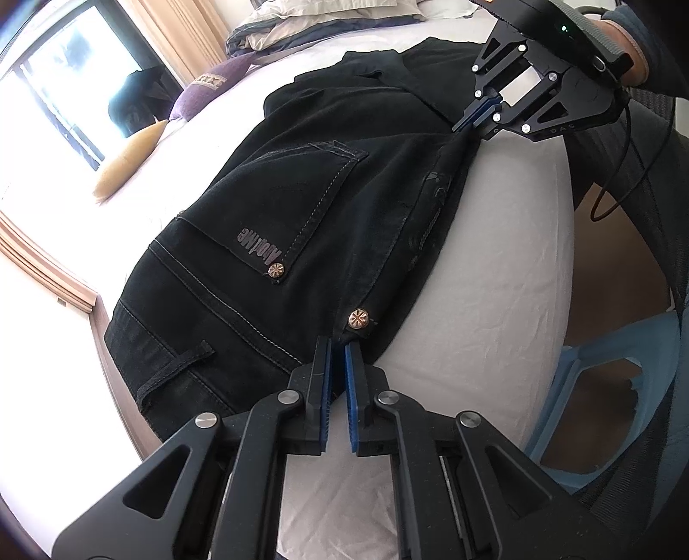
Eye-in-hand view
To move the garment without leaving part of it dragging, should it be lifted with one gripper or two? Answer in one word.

Two

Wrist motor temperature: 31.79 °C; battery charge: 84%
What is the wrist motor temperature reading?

31.79 °C

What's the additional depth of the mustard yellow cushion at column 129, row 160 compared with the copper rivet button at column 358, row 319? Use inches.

21.0 in

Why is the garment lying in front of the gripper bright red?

It isn't red; the garment in front of the gripper is black.

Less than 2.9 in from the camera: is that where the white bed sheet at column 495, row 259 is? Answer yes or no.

no

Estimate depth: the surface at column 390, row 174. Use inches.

6.4 in

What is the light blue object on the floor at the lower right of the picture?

It looks like a light blue plastic stool.

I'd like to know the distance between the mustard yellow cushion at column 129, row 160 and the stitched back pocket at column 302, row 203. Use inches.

37.6 in

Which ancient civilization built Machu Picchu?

The Inca

